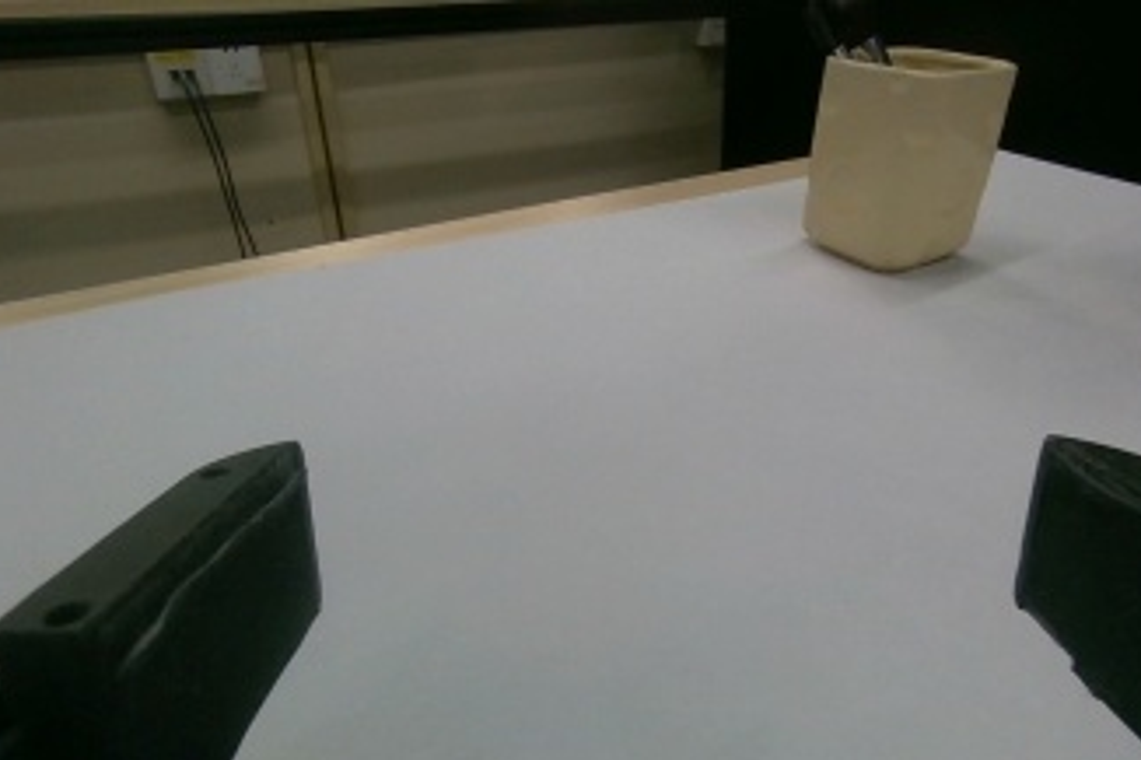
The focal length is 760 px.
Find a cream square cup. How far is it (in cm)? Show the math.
Location: (908, 127)
Opposite edges: (812, 144), (988, 173)
Size in the image = sqrt((988 - 812)^2 + (173 - 144)^2) = 178 px
Physical size: about 9.8 cm
Distance = focal length * physical size / size in the image = 760 * 9.8 / 178 = 41.8 cm
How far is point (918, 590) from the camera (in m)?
0.231
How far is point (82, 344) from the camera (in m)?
0.358
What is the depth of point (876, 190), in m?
0.413
